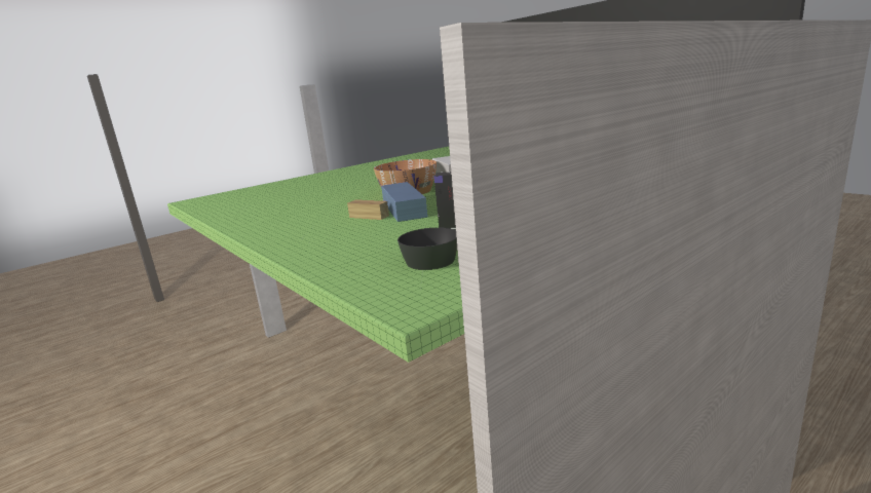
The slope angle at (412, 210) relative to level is 90 degrees.
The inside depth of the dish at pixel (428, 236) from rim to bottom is 1.3 in.
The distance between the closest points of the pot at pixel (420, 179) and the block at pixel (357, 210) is 4.7 in.
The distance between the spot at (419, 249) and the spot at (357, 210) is 13.0 in.
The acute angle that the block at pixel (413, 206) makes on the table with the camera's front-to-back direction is 13 degrees.
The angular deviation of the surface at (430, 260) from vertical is 15 degrees.
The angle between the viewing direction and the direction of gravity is 71 degrees.
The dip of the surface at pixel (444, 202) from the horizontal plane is 90 degrees.
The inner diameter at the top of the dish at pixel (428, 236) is 3.1 in.
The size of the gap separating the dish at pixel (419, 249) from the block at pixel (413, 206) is 7.1 in.
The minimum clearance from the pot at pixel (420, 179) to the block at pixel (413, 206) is 0.3 in.
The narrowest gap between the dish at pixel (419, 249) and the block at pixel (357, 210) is 8.5 in.
